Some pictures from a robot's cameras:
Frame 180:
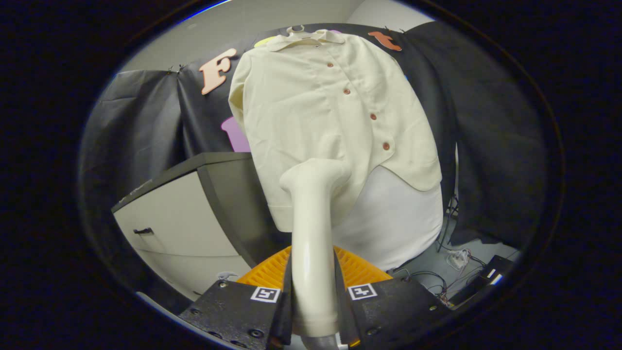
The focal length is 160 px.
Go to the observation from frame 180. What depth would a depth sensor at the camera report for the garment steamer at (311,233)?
approx. 4.7 inches

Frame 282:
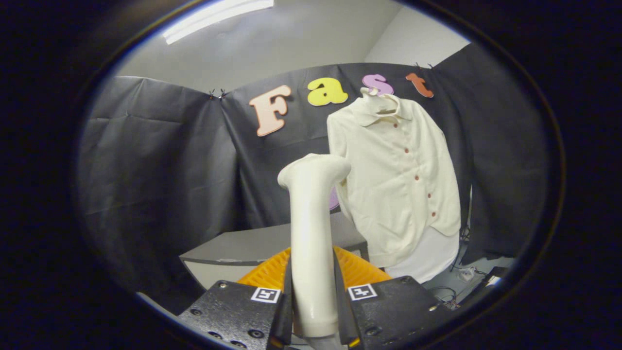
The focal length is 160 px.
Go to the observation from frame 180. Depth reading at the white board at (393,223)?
approx. 12.3 inches

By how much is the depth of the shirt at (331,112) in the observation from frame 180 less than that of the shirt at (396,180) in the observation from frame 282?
5.5 inches

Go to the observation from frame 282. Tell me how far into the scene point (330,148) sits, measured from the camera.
approx. 18.4 inches

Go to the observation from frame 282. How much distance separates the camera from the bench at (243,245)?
approx. 15.1 inches

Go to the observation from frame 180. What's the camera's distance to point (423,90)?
approx. 21.7 inches

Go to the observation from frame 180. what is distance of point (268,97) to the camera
approx. 11.1 inches

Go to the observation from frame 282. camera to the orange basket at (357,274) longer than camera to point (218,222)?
no

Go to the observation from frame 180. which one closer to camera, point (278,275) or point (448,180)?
point (278,275)

